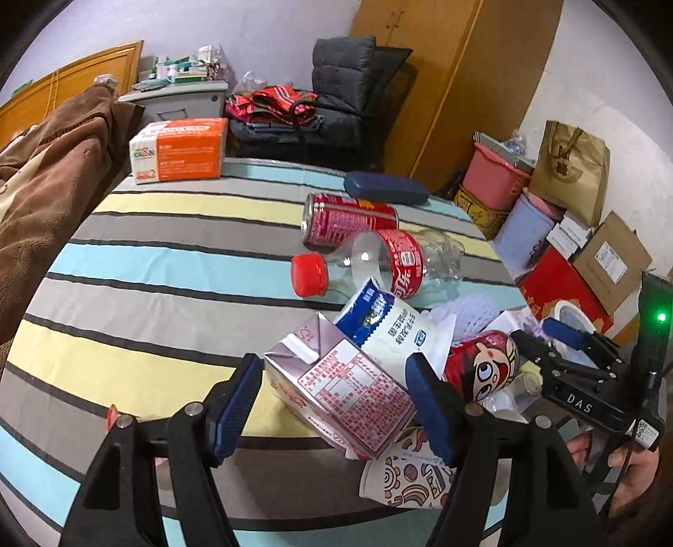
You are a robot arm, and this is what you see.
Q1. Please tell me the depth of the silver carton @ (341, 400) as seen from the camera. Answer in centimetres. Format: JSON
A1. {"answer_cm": 10.3}

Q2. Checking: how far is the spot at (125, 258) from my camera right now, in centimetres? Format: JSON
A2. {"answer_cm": 17.7}

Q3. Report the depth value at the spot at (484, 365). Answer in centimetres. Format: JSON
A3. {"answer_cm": 13.7}

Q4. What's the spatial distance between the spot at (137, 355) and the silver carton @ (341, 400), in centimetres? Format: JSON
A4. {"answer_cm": 13.6}

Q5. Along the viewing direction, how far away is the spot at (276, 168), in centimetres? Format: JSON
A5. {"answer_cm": 35.1}

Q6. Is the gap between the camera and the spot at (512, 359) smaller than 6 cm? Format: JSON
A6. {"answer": false}

